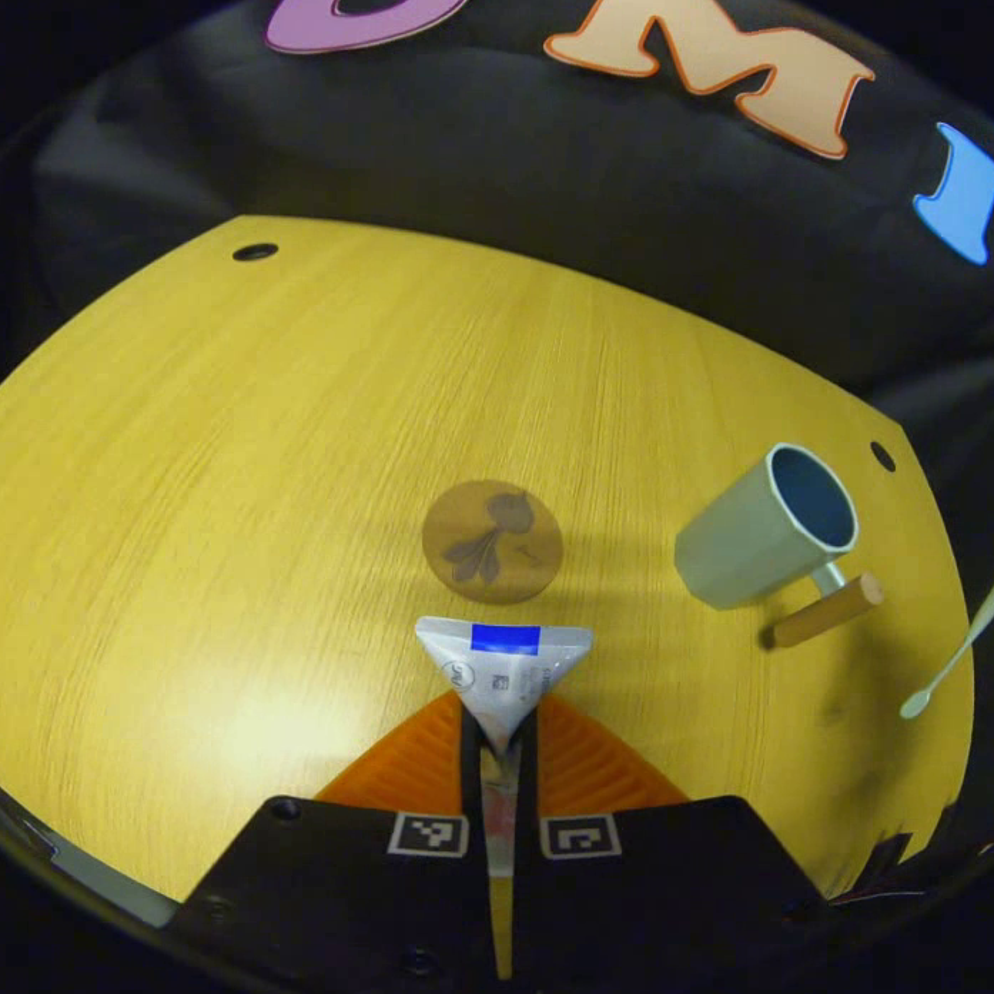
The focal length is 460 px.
the round coaster at (491, 529) width ... 7.9 cm
sensor-to-cup at (770, 536) distance ... 19.4 cm
more distant of the toothpaste at (504, 665) / the round coaster at (491, 529) ... The round coaster
